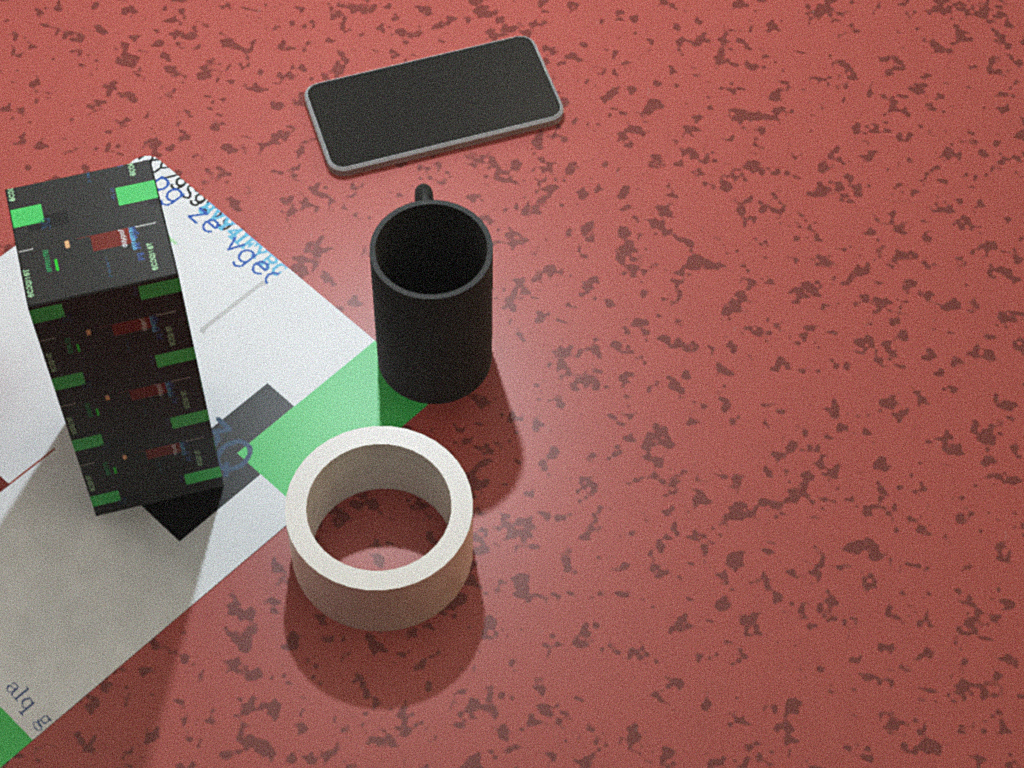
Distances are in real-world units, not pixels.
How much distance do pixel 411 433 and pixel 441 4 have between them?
1.178 ft

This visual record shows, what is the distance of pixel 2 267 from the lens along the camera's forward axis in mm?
1191

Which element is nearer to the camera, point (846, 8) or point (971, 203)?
point (971, 203)

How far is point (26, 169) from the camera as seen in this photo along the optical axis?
1231 millimetres

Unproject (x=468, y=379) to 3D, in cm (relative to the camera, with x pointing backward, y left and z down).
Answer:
(-113.4, 2.4, -0.3)

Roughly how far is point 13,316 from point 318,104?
230 mm

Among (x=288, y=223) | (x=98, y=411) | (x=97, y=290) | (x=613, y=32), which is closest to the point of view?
(x=97, y=290)

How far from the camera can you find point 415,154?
4.049ft

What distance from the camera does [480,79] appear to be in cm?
126.5

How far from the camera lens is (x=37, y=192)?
3.180 feet

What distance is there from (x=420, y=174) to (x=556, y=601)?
0.986ft

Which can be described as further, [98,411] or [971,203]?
[971,203]

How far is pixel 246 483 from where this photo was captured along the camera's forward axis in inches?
43.85

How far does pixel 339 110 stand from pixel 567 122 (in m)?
0.142

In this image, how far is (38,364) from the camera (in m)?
1.154

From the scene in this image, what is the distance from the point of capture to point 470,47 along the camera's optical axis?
4.197 feet

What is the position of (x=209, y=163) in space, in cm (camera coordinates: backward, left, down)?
(-123.6, 18.5, -13.5)
